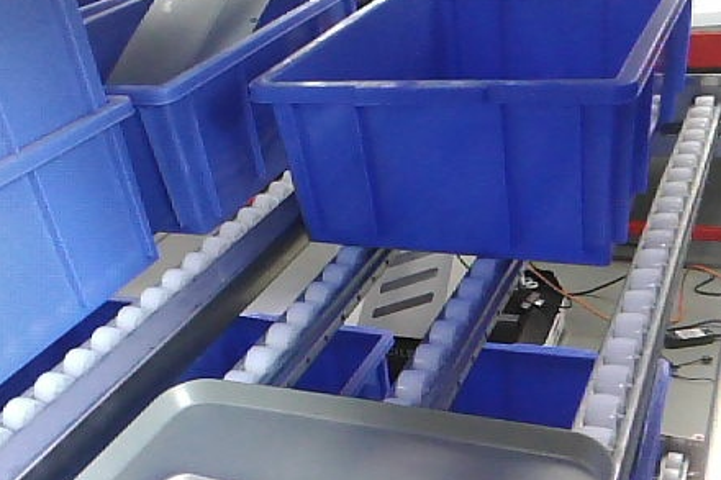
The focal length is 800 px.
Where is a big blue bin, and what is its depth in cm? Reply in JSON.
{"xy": [467, 118], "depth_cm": 68.7}
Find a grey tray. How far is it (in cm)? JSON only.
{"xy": [282, 441], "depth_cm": 57.1}
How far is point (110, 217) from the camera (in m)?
0.775
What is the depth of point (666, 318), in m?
0.695
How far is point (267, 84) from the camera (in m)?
0.750
